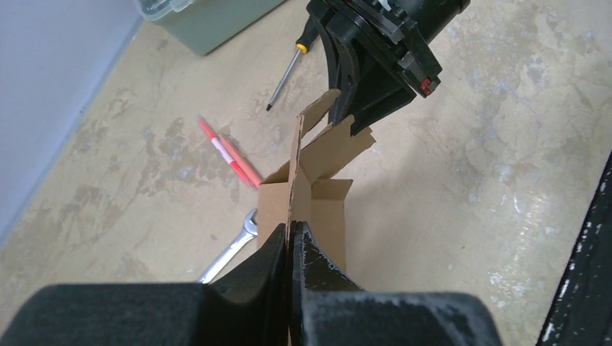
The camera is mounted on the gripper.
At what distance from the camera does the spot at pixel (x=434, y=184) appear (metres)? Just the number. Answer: 0.361
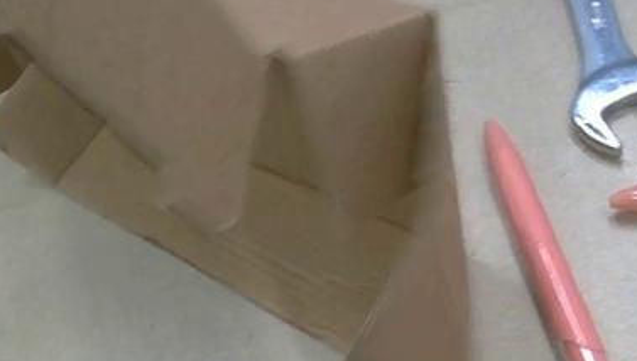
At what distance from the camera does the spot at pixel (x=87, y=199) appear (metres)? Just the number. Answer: 0.311
